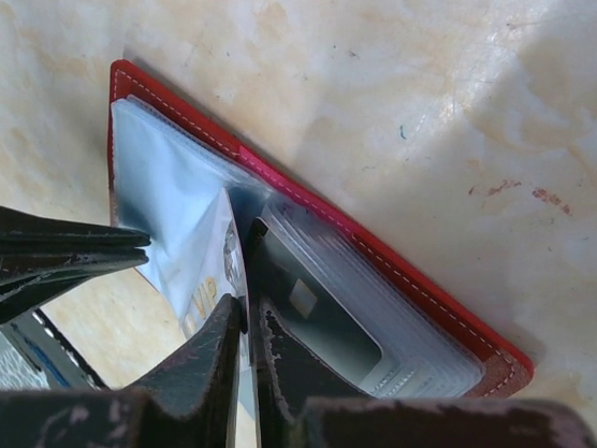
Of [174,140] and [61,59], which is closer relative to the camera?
[174,140]

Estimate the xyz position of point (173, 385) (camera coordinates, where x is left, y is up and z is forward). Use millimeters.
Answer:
(21, -26, 74)

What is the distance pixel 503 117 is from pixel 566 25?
20mm

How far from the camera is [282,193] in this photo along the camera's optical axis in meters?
0.141

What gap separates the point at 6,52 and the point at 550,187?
0.754 feet

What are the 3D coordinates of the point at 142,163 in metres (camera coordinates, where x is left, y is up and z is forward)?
(0.058, 0.022, 0.167)

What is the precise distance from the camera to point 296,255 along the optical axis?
130mm

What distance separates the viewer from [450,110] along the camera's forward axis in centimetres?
10.6

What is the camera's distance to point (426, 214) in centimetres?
12.1

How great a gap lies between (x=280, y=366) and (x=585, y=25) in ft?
0.268

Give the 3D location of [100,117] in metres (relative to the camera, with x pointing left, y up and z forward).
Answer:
(0.082, 0.044, 0.187)

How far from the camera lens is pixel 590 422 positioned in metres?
0.121

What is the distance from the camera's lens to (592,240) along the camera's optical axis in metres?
0.102

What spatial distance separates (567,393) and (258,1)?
0.418 ft

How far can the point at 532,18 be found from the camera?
0.090 m

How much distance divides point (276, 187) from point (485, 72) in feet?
0.214

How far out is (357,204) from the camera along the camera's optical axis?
132 mm

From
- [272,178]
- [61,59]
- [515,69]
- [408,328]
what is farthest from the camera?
[61,59]

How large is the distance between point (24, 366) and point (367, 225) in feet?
1.576

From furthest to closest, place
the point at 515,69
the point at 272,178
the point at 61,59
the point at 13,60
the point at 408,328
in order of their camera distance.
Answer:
1. the point at 13,60
2. the point at 61,59
3. the point at 272,178
4. the point at 408,328
5. the point at 515,69

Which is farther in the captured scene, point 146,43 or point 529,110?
point 146,43

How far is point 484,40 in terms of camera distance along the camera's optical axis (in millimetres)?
96
